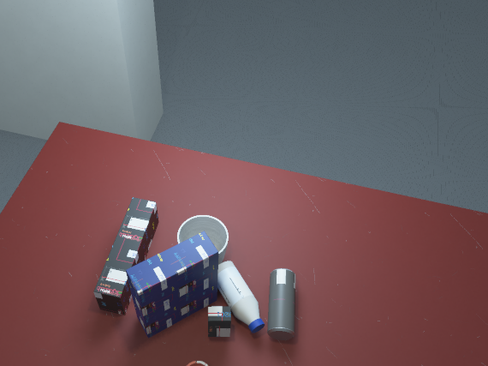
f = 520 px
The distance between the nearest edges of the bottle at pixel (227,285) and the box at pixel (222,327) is 11 millimeters.
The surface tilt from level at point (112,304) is 90 degrees.
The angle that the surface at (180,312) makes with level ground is 90 degrees.
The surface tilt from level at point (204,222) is 86 degrees.
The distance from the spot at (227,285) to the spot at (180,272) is 178 millimeters.
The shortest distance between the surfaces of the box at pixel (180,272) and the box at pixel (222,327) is 32 millimeters.
